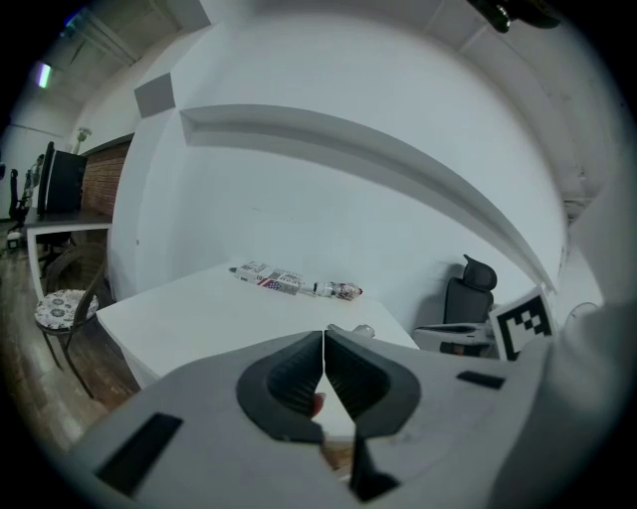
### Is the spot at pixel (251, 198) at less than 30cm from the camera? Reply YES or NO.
NO

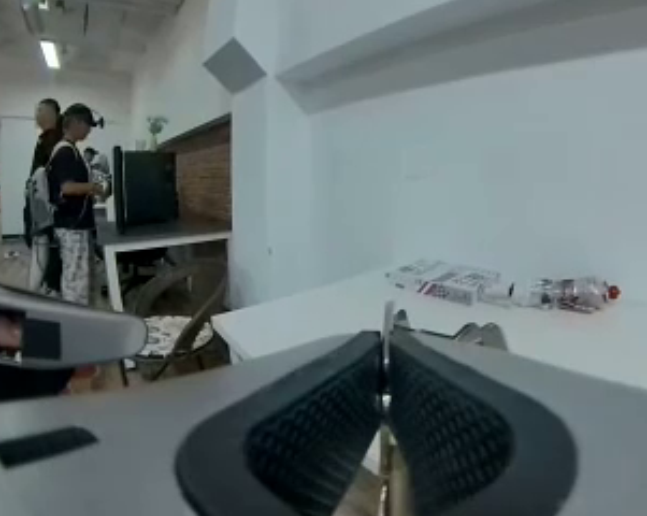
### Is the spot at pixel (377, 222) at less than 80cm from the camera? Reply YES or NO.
NO

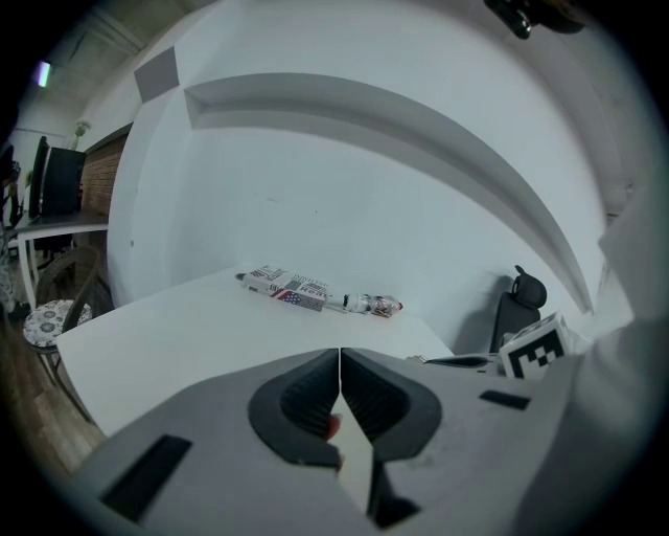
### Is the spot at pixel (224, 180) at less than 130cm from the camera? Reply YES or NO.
YES

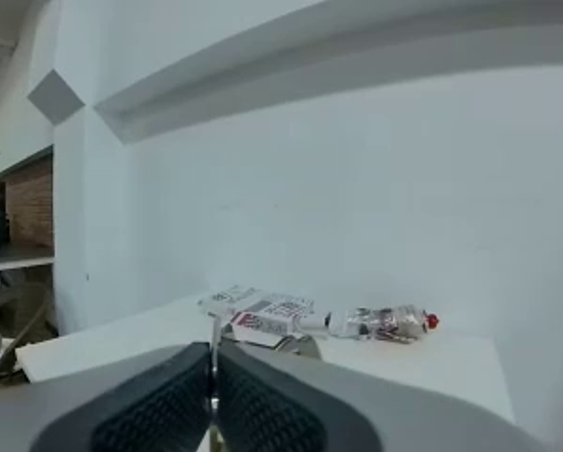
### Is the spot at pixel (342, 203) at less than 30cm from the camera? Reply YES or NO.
NO

